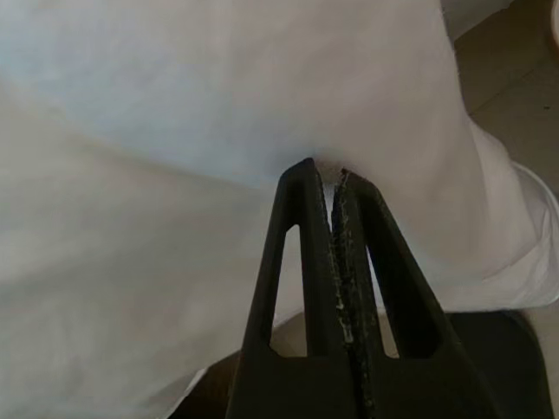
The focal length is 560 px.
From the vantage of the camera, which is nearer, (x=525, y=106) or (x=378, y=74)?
(x=378, y=74)

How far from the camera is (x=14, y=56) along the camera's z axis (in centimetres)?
11.5

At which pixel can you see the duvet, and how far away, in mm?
[97, 98], 121 mm

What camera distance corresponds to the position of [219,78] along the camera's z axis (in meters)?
0.117

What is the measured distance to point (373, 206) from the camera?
118mm

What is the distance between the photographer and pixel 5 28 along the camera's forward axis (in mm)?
110

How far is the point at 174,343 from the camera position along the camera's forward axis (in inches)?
7.71

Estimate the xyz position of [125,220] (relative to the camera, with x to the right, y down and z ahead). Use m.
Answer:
(-0.042, 0.003, 0.152)

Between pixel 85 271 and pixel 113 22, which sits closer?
pixel 113 22

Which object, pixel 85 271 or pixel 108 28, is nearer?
pixel 108 28

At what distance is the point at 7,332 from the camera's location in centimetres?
16.7

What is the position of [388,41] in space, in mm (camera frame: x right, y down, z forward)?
(25, -38, 127)

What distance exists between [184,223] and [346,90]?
0.061m

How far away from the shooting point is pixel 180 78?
0.382 ft

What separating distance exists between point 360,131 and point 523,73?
617mm

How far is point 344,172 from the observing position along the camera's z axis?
0.132m

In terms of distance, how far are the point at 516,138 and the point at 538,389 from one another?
309mm
